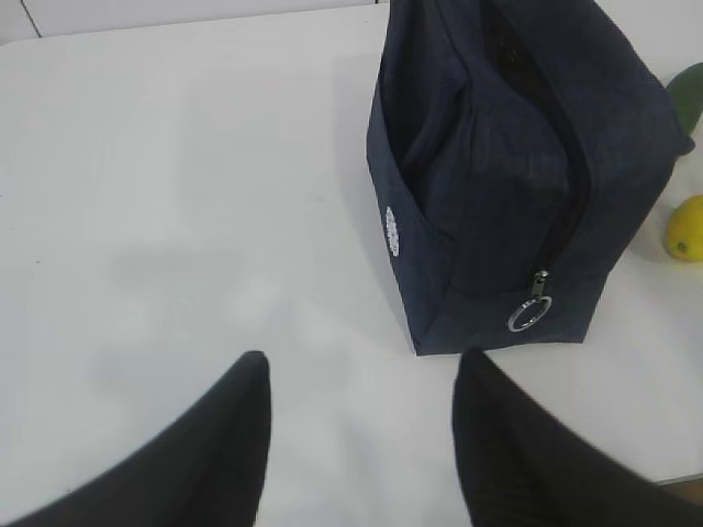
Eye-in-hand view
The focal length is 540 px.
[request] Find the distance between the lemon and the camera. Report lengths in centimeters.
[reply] 39.8
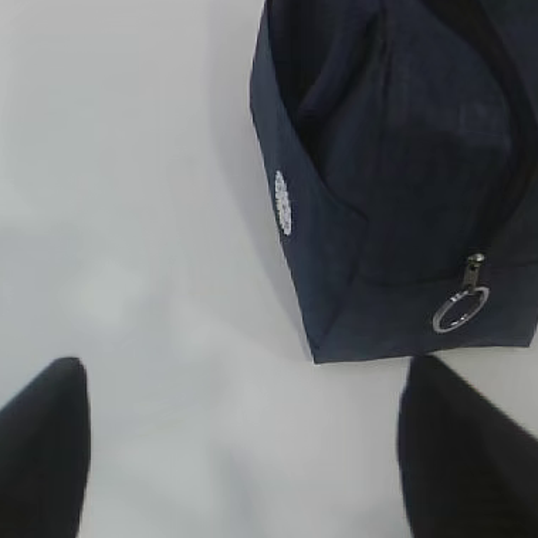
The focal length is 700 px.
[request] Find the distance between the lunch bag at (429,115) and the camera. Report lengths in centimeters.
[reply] 24.6
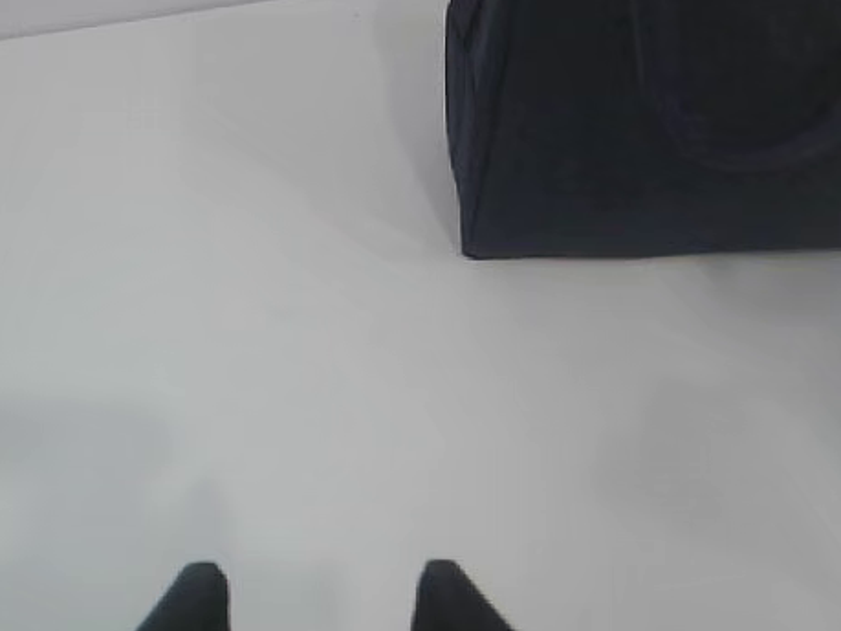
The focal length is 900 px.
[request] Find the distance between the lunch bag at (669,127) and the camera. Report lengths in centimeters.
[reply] 31.3
